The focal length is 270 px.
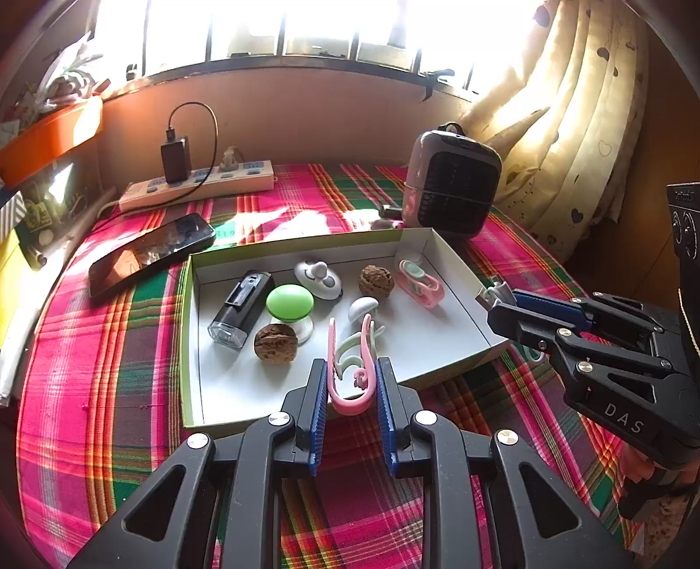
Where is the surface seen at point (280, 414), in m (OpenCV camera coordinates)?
(-0.023, 0.038, 0.080)

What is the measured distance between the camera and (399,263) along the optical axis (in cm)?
26.2

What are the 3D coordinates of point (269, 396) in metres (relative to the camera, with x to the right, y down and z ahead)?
(-0.052, 0.065, 0.163)

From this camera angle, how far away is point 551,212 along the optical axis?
0.666m

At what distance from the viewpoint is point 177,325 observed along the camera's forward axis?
0.620ft

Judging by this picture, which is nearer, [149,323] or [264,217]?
[149,323]

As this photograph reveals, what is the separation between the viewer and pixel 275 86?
0.371 m

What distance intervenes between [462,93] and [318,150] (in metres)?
0.363

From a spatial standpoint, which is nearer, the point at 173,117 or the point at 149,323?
the point at 149,323

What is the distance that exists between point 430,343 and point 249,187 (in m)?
0.325

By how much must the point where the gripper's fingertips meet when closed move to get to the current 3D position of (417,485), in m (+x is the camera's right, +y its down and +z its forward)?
(0.042, 0.082, 0.004)

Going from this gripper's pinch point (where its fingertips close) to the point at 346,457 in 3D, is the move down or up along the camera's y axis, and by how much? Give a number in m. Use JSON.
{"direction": "down", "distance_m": 0.063}

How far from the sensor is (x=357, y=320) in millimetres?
203

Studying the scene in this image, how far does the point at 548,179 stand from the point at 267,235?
733mm

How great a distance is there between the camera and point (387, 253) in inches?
10.90

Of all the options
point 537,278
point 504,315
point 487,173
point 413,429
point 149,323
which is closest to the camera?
point 413,429

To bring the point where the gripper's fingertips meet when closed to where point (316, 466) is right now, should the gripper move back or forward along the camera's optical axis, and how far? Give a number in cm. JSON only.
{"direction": "back", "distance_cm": 6.0}

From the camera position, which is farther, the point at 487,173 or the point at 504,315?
the point at 487,173

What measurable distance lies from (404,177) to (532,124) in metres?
0.322

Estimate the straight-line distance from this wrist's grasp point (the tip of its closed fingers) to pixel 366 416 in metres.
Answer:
0.056

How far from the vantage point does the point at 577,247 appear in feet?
2.348

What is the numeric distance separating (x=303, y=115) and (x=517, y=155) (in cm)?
52.8

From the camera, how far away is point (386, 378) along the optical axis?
0.330ft

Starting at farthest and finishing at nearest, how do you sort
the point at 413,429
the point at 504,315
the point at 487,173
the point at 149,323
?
the point at 487,173, the point at 149,323, the point at 504,315, the point at 413,429

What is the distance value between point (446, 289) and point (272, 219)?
21.6cm

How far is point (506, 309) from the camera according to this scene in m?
0.129

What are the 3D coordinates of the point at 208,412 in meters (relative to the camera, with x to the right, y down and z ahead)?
(-0.091, 0.074, 0.146)
